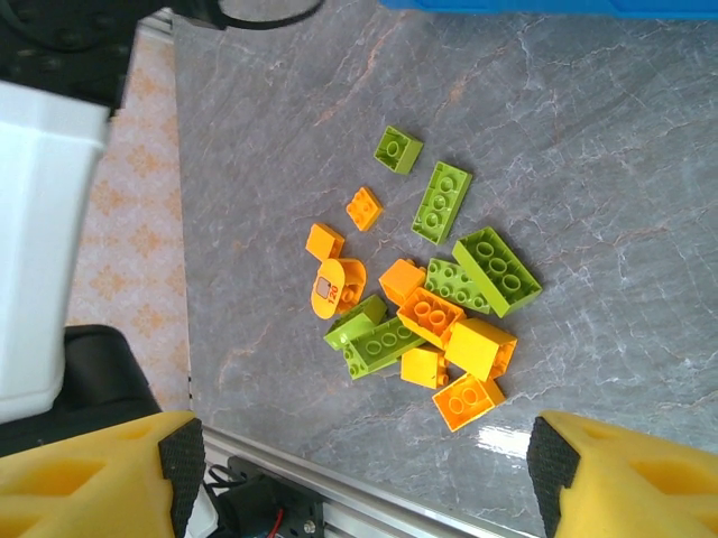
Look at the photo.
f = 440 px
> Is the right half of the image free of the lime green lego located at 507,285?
No.
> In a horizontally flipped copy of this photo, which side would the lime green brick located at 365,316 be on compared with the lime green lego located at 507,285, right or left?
Right.
